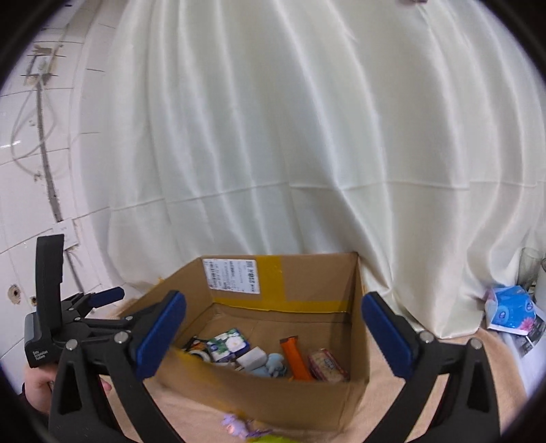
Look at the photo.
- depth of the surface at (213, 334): 16.0 in
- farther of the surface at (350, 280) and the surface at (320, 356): the surface at (350, 280)
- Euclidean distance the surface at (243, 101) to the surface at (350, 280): 14.9 in
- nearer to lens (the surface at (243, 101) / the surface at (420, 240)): the surface at (420, 240)
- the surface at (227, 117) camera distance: 13.4 in
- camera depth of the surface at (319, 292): 14.7 in
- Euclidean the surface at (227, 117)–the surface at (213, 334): 17.6 in
